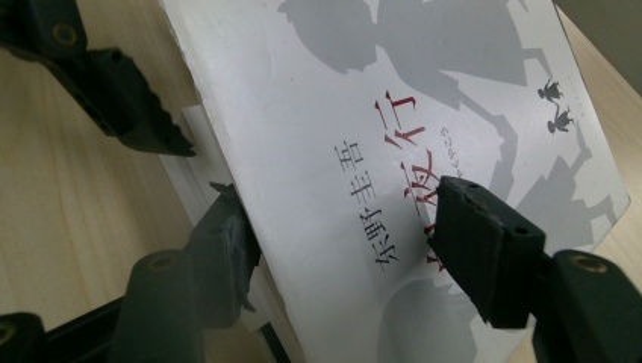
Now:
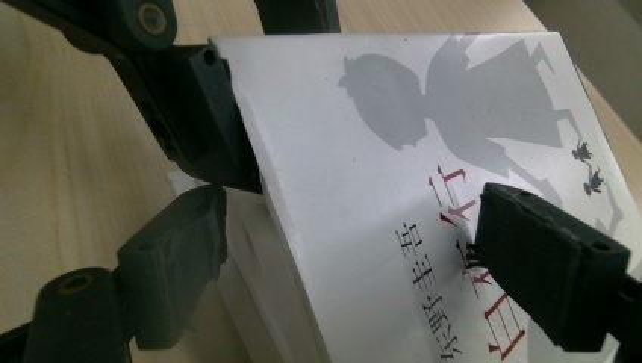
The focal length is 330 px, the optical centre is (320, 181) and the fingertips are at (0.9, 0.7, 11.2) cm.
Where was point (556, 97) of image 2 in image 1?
[526, 36]
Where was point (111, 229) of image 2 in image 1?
[109, 202]
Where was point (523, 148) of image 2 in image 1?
[479, 84]
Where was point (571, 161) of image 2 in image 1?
[536, 99]
